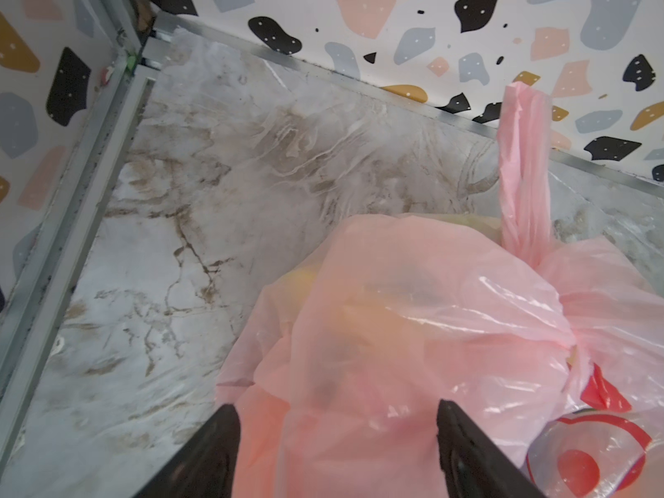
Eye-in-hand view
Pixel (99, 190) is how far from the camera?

Approx. 0.212 metres.

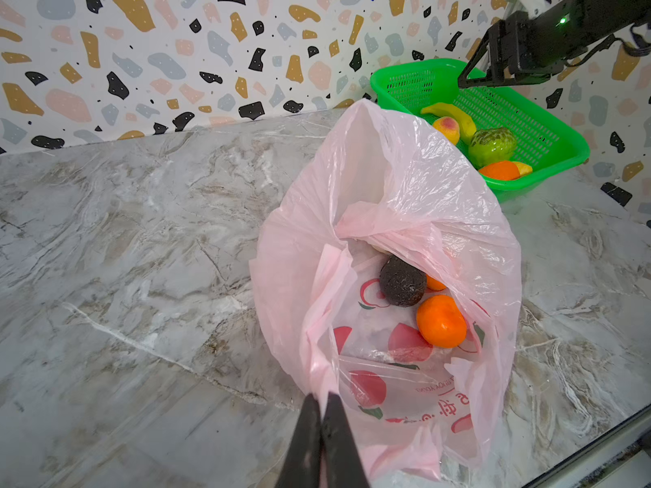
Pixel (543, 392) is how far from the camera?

Approx. 0.327 metres.

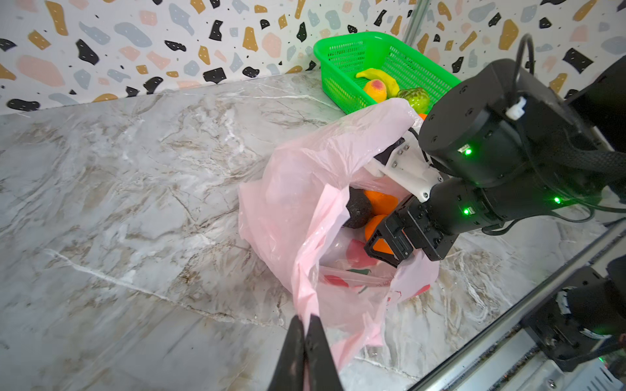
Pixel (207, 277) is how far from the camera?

Approx. 0.324 metres.

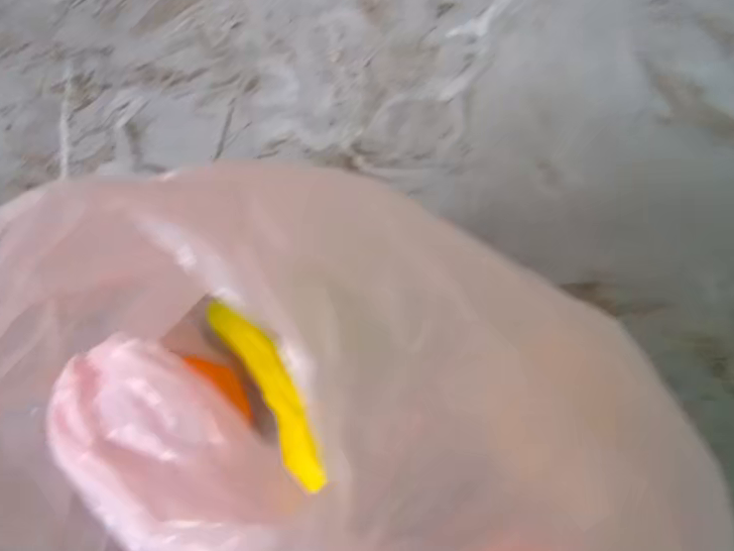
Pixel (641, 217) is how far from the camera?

Approx. 0.382 metres.

